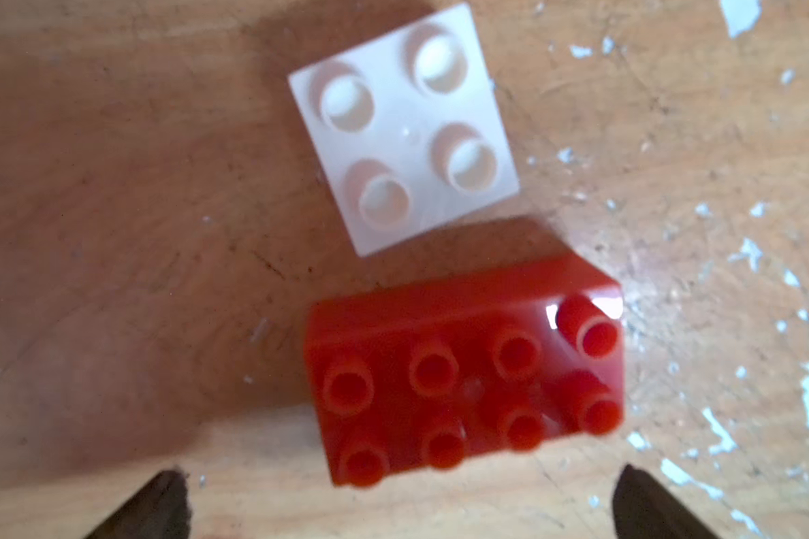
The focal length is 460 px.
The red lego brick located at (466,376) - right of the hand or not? yes
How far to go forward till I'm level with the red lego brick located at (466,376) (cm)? 0.6 centimetres
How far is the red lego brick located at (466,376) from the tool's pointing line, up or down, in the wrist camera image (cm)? up: 2.4 centimetres
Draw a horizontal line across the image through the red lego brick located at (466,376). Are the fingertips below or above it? below
